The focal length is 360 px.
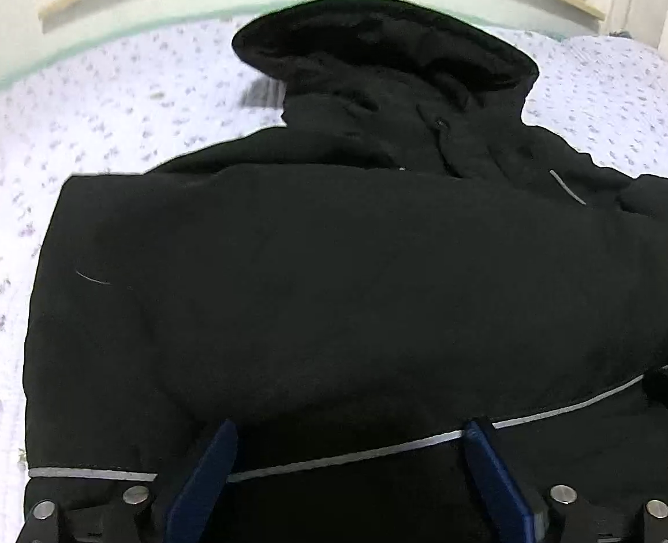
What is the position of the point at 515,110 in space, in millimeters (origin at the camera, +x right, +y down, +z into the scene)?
(147, -141, 249)

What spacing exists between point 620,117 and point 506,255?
0.54 metres

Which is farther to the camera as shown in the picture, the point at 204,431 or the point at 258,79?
the point at 258,79

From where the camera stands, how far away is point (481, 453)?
0.276 ft

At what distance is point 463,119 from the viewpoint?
22.3cm

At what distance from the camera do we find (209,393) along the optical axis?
102mm

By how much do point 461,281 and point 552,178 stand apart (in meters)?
0.15

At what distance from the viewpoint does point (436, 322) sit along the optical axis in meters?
0.11

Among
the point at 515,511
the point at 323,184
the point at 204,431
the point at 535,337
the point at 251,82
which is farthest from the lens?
the point at 251,82

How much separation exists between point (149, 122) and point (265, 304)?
0.26 m

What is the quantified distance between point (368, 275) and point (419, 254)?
21 millimetres

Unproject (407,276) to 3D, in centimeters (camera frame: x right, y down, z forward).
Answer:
(2.5, 0.2, 12.0)

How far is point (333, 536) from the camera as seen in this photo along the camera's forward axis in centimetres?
7.5

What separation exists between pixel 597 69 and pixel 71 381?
846mm

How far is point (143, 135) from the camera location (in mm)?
256

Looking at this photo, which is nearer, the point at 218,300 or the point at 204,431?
the point at 204,431

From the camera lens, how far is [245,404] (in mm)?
101

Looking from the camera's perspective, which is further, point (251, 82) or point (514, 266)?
point (251, 82)

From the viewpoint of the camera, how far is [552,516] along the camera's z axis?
0.181 feet

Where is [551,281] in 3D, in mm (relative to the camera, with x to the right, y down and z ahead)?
(86, 1, 123)

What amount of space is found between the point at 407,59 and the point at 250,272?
282 mm

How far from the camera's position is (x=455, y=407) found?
0.343 ft

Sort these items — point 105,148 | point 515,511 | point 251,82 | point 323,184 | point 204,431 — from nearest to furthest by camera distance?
point 515,511
point 204,431
point 323,184
point 105,148
point 251,82
